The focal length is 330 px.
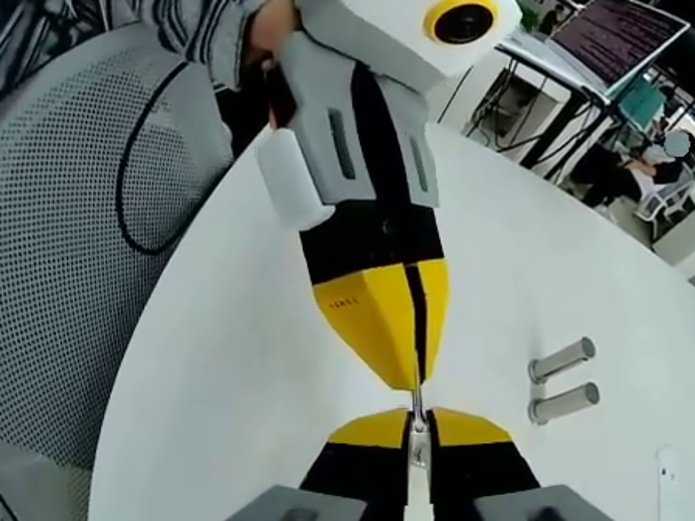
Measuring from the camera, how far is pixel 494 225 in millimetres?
354

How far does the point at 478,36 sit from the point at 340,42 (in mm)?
51

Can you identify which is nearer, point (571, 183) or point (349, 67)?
point (349, 67)

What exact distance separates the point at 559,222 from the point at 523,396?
296 mm

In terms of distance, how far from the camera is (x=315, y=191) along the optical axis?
0.302ft

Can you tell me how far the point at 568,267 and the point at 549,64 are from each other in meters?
0.321

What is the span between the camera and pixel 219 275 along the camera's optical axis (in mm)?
233

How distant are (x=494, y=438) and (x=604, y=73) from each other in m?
0.617

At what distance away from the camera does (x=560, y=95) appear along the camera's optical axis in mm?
1443

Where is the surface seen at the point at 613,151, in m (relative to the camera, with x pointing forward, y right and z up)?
(1.591, 1.756, 0.769)

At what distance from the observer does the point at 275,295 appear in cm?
23.7

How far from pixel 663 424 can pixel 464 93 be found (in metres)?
1.805

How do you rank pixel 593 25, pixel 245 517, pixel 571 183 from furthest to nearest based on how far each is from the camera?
pixel 571 183
pixel 593 25
pixel 245 517

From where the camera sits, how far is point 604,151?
1.623 meters

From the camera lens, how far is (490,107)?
2138mm

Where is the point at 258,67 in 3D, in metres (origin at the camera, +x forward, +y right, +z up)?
(0.125, -0.043, 0.085)

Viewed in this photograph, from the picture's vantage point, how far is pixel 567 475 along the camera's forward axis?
19.7cm

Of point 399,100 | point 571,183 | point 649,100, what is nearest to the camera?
point 399,100

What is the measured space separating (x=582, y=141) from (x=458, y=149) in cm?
147.0

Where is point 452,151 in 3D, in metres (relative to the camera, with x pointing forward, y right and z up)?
(0.422, 0.141, 0.153)

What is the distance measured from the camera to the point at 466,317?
0.887 ft

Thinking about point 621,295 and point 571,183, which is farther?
point 571,183
